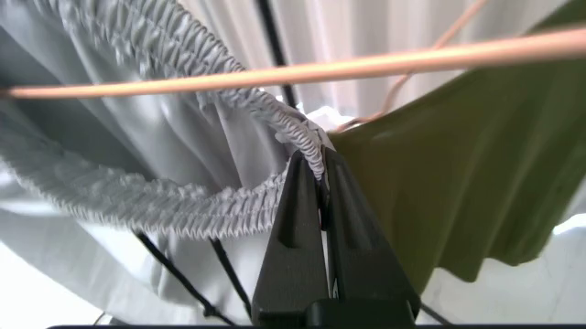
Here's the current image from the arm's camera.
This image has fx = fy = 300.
Input: In this photo, does point (299, 17) lie less than 2 m from the point the shot was taken from? (Y/N)
Output: Y
Input: For point (59, 308) and point (535, 281), whose distance to the camera is larger?
Output: point (59, 308)
Input: how far point (323, 99) from point (59, 308)
(in meters)
Output: 1.63
Input: between point (334, 37) and point (323, 99) which is further from camera
Output: point (323, 99)
